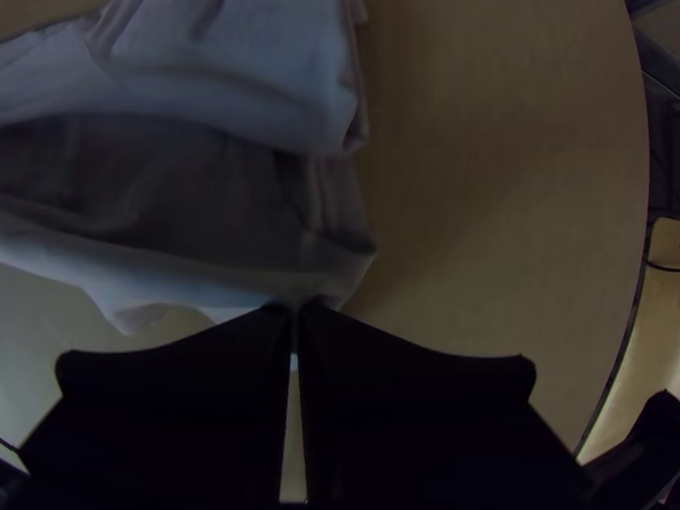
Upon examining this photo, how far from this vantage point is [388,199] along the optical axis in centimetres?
21.7

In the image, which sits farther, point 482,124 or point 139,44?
point 482,124

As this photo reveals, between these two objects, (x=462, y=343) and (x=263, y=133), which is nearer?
(x=263, y=133)

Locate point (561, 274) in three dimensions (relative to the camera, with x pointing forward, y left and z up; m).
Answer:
(0.239, -0.185, -0.021)

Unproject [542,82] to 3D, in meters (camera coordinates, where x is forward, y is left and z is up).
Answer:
(0.207, -0.165, 0.127)

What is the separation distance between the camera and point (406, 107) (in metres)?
0.205

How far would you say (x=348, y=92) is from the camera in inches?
6.08

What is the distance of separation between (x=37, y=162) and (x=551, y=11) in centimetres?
42.9

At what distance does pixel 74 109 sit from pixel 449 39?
26.7 cm

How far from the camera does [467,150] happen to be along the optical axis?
0.702ft

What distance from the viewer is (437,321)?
0.237 m

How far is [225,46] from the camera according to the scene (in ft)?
0.509

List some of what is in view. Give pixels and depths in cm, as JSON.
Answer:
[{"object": "shirt", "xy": [218, 101], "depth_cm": 16.3}]

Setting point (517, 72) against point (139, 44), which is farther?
point (517, 72)

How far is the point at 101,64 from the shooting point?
0.149 metres

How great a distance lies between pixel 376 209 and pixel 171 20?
0.584 feet

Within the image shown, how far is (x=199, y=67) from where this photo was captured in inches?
6.18

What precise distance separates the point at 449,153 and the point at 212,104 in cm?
15.3
